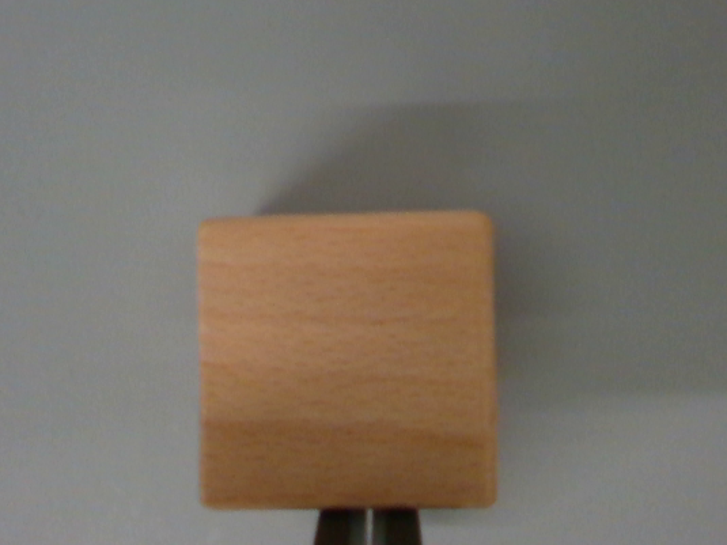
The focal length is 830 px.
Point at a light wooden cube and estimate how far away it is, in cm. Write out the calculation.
Location: (349, 362)
Endpoints: (200, 362), (493, 358)
Size in pixels = √((493 − 200)² + (362 − 358)²) = 293 px
Real size ≈ 4.3 cm
Depth = focal length × real size ÷ size in pixels = 830 × 4.3 ÷ 293 = 12.2 cm
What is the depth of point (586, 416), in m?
0.16
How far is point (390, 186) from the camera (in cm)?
16.3
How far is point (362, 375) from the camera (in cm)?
12.0
